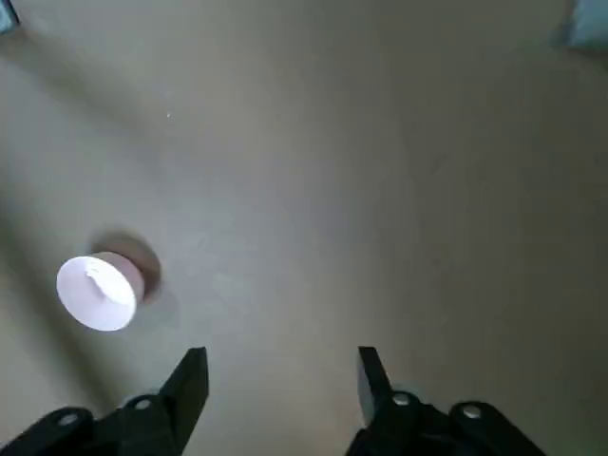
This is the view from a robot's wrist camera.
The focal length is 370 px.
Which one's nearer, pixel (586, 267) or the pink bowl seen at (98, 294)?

pixel (586, 267)

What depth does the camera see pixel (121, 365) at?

618 mm

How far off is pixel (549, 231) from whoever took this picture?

430 mm

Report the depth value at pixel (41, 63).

458 mm

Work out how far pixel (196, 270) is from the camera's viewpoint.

527 mm

